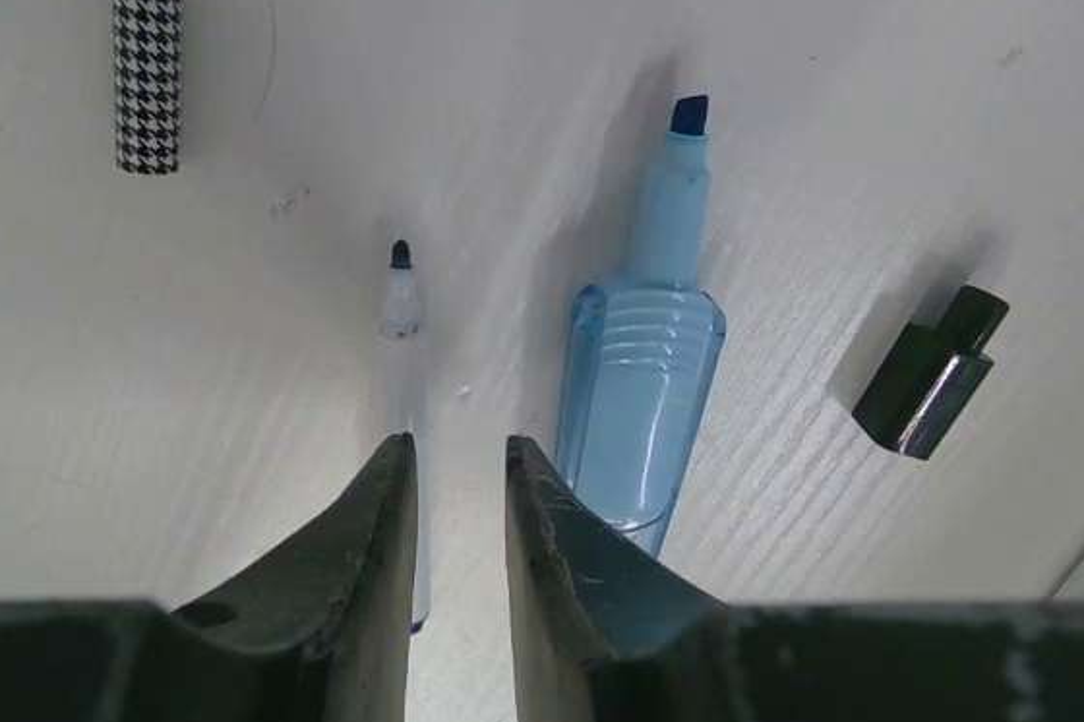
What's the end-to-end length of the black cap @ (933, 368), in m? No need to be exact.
roughly 0.03 m
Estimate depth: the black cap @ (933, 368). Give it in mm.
roughly 154 mm
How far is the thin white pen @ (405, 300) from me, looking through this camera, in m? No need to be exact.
roughly 0.15 m
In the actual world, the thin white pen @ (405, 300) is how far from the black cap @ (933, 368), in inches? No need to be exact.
roughly 4 in
